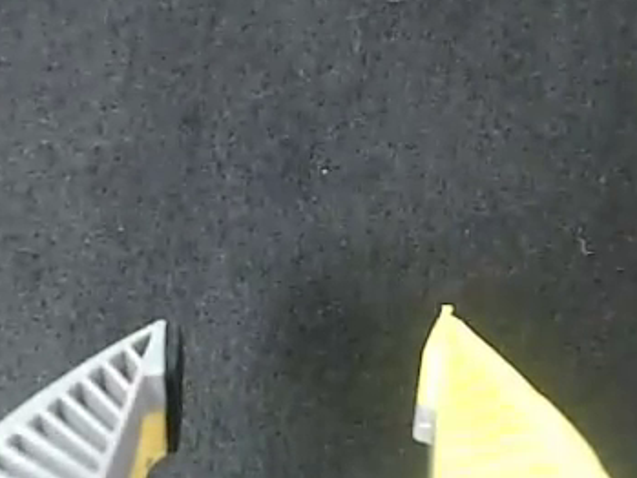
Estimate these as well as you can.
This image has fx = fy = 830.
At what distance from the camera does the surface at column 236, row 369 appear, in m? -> 0.152 metres
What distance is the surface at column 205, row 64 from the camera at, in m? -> 0.156 metres
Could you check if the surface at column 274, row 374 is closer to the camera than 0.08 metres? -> No
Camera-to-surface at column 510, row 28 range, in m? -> 0.155 metres
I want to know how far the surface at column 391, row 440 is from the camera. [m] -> 0.151 metres
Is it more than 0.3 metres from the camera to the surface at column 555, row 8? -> No
